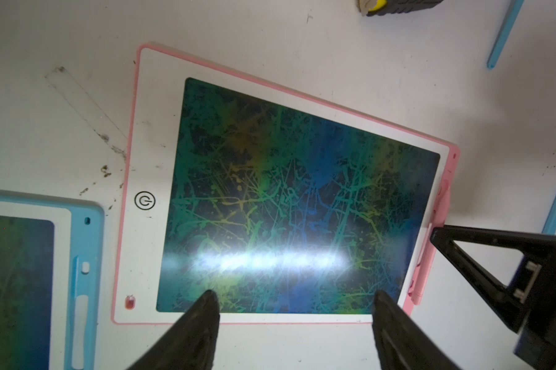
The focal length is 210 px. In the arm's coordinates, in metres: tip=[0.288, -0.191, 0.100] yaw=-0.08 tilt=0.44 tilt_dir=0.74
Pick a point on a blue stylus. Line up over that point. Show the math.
Blue stylus: at (502, 35)
Going straight down, the gripper lands at: (264, 231)
Error right in the image ≈ 0.239 m
Error up in the image ≈ 0.169 m
Image right, in the arm's axes = (cos(yaw), sin(yaw)) = (cos(-0.08), sin(-0.08)) = (0.997, -0.080)
Image up, in the arm's axes = (-sin(yaw), cos(yaw)) = (0.080, 0.997)
Move = error right × image right + error up × image up = 0.239 × (0.997, -0.080) + 0.169 × (0.080, 0.997) = (0.252, 0.149) m
New position = tip + move = (0.288, -0.191) + (0.252, 0.149) = (0.540, -0.042) m
Distance to move = √(0.252² + 0.149²) = 0.293 m
Lined up before moving (within 0.02 m)? 0.293 ≥ 0.02, so no
